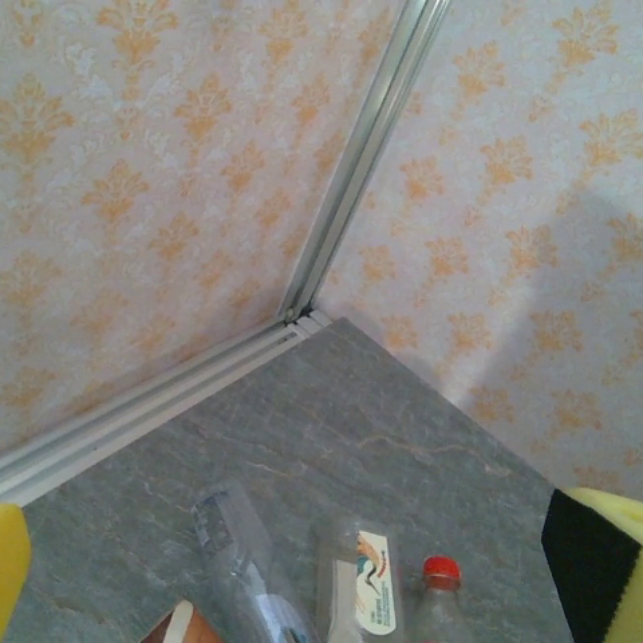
* **alignment offset from the tool axis to the red-capped bottle:** right: 12.3 cm; down: 31.7 cm
